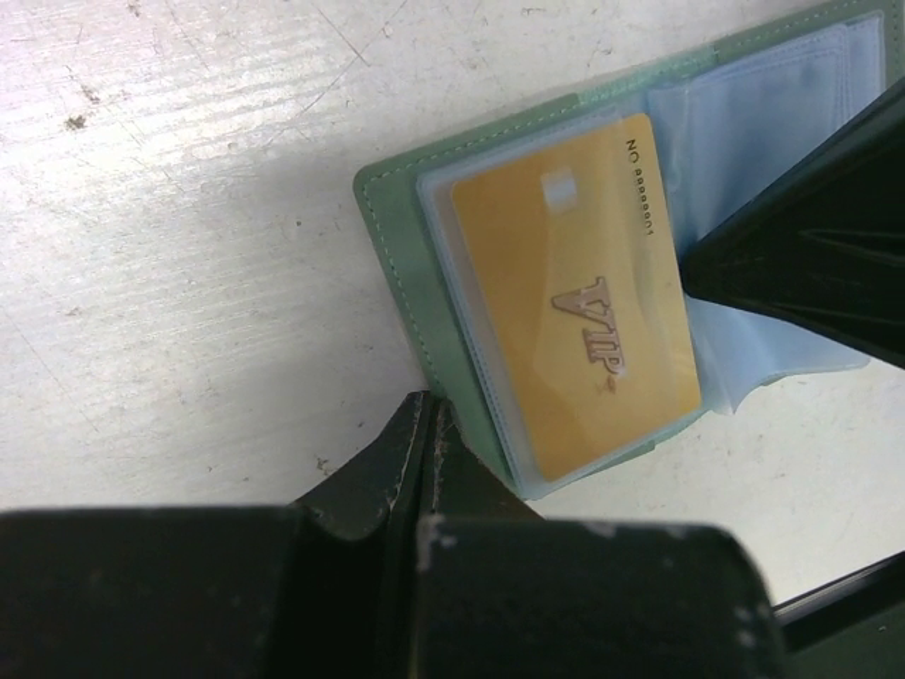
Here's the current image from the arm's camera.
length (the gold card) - 8.5 centimeters
